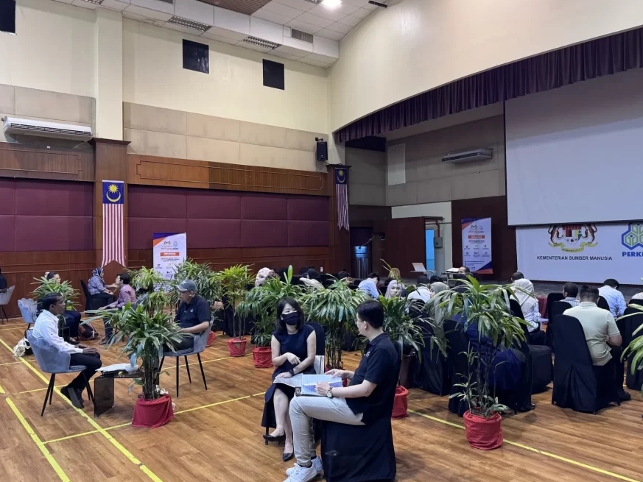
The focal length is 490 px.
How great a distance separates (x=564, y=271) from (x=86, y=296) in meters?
9.46

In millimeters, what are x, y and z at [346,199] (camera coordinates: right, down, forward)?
(756, -1244, 14699)

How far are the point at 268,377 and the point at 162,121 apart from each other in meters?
8.20

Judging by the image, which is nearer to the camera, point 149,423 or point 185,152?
point 149,423

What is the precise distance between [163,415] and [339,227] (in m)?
10.9

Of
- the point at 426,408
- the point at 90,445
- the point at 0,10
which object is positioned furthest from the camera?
the point at 0,10

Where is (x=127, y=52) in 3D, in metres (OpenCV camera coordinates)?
(-4.41, -4.28, 11.07)

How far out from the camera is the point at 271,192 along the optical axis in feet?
43.5

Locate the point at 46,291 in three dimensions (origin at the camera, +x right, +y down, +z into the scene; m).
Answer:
(-3.96, 0.72, 7.16)

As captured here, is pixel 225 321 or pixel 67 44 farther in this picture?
pixel 67 44

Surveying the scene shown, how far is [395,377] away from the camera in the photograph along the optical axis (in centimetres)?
284

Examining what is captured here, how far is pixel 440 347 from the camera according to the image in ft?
13.0

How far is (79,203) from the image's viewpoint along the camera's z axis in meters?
10.6

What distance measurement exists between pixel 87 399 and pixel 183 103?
8760 mm

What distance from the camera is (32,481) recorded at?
3.07 m

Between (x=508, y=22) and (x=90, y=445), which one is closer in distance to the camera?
(x=90, y=445)

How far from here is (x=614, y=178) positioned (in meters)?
9.44

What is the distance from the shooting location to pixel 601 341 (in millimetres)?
3998

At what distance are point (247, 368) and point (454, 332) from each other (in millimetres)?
2662

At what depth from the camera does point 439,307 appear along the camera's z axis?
3538 mm

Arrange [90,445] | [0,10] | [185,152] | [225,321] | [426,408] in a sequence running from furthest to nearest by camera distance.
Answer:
[185,152]
[0,10]
[225,321]
[426,408]
[90,445]

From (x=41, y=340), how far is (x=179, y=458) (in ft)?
5.20

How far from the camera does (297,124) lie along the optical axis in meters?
13.9
